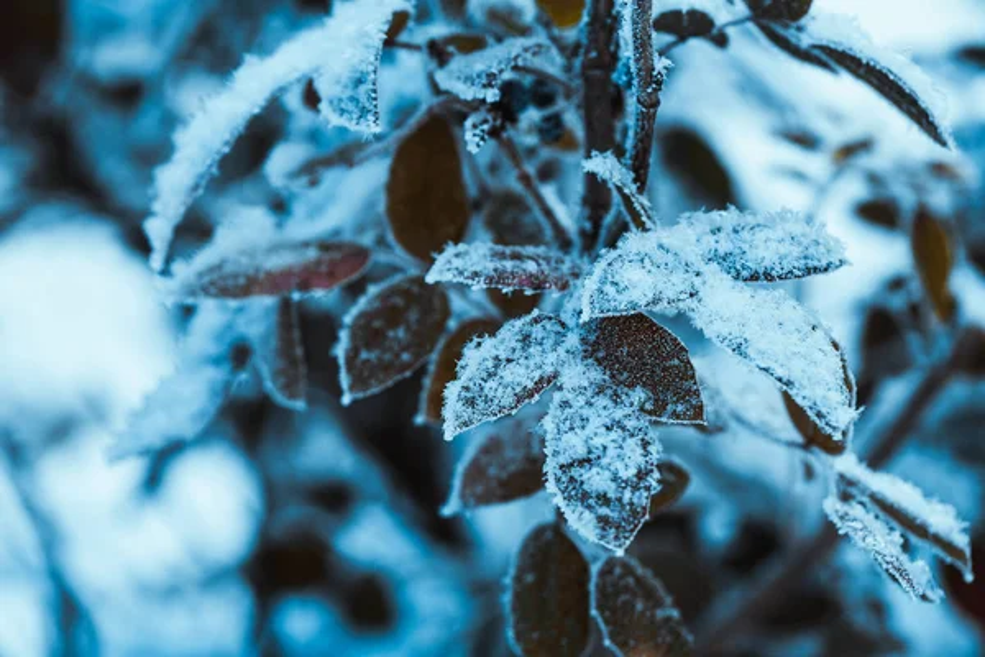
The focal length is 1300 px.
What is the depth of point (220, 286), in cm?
21.2
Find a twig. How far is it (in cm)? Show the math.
Location: (534, 191)
Endpoints: (501, 133), (570, 248)
Size in pixels = sqrt((570 - 501)^2 + (248 - 133)^2) = 134 px
Physical size ≈ 2.3 cm
Depth = focal length * physical size / size in pixels = 1300 * 2.3 / 134 = 22.3 cm
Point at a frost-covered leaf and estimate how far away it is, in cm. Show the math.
Location: (273, 270)
Endpoints: (174, 281), (368, 258)
Size in pixels = sqrt((368 - 174)^2 + (281 - 258)^2) = 195 px
Physical size ≈ 3.3 cm
Depth = focal length * physical size / size in pixels = 1300 * 3.3 / 195 = 22.0 cm
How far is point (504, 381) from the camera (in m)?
0.17
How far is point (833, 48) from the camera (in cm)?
20.5
